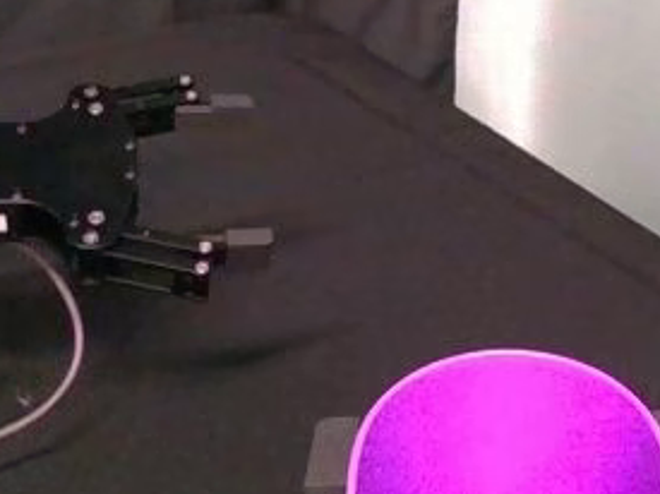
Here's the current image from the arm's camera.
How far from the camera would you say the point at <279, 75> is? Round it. Around 30 in.
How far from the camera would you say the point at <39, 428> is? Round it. Around 17 in.
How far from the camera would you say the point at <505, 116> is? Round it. Around 45 in.
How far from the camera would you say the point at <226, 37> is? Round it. Around 33 in.
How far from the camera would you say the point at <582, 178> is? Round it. Around 41 in.
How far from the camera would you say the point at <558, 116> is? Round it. Around 42 in.
